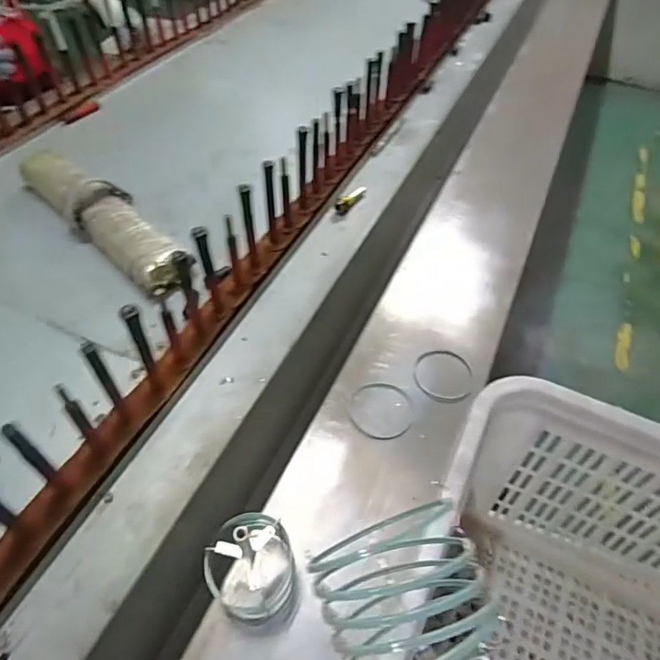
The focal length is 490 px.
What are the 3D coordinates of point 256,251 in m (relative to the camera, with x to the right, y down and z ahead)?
(-0.114, -0.122, 0.769)

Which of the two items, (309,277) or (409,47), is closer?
(309,277)

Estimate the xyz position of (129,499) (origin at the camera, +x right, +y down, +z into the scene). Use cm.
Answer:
(-22.4, 18.9, 55.2)

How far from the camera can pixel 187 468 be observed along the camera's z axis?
0.58m

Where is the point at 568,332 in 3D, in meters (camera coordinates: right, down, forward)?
(0.892, 0.011, 1.847)

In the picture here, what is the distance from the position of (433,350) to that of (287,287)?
322 mm

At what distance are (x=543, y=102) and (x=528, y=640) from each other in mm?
1484

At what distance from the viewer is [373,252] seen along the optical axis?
0.91m

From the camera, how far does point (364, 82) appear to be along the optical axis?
953 millimetres

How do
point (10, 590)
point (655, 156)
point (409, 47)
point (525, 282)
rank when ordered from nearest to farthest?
point (10, 590) < point (409, 47) < point (525, 282) < point (655, 156)

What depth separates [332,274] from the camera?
79.1 centimetres

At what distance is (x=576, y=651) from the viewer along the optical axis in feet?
2.71

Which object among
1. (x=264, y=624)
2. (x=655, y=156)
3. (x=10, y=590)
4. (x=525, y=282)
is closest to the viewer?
(x=10, y=590)

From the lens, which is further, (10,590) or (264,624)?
(264,624)

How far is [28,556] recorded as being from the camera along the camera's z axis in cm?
50.5

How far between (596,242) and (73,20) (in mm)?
1904

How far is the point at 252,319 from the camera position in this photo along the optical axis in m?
0.73

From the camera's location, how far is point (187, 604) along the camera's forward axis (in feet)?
2.08

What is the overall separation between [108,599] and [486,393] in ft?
1.74

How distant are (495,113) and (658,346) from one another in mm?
907

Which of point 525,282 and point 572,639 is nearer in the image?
point 572,639

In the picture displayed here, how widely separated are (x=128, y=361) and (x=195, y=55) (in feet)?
2.90

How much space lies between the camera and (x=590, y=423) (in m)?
0.70
